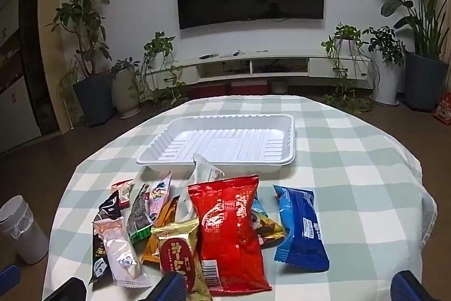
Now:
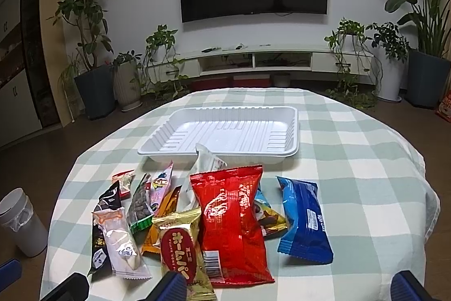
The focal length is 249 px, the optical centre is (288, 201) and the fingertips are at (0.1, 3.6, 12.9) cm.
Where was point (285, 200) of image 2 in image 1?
[282, 208]
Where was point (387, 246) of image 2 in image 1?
[383, 252]
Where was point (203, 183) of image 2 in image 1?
[200, 193]
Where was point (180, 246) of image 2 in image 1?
[179, 256]
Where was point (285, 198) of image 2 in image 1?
[281, 207]
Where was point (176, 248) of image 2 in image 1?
[175, 258]
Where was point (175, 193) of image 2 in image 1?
[173, 203]
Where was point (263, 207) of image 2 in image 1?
[260, 216]
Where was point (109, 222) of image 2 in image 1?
[109, 232]
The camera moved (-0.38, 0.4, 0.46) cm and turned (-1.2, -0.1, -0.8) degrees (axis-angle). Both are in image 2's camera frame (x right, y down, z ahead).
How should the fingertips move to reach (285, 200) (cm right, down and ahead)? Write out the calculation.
Match in image 1: (282, 208)
Lens distortion: small
With the camera's turn undone = (282, 208) rotated by (1.2, 0.1, 0.8) degrees = (282, 203)
Shift in x = 282 - 285 = -3 px, too small to triangulate
Depth by eye ≈ 27.7 cm
Right of the camera = (x - centre x) × depth / focal length = (285 - 288) × 27.7 / 249 = -0.3 cm
Down from the camera = (y - centre y) × depth / focal length = (200 - 201) × 27.7 / 249 = -0.1 cm
From the fingertips = (right, down, depth) - fingertips = (-0.3, -0.1, 27.7) - (0.1, 3.6, 12.9) = (-0.4, -3.7, 14.8) cm
Is that point where the fingertips would close? no
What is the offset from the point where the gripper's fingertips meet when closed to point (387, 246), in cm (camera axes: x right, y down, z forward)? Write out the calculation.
Match in image 1: (383, 252)
Lens distortion: small
With the camera's turn undone = (383, 252) rotated by (1.2, 0.1, 0.8) degrees = (382, 248)
Shift in x = 382 - 387 = -5 px, too small to triangulate
Depth by eye ≈ 26.1 cm
Right of the camera ≈ 11.1 cm
Down from the camera ≈ 5.0 cm
From the fingertips = (right, down, depth) - fingertips = (11.1, 5.0, 26.1) - (0.1, 3.6, 12.9) = (11.0, 1.4, 13.2) cm
Is that point where the fingertips would close? no
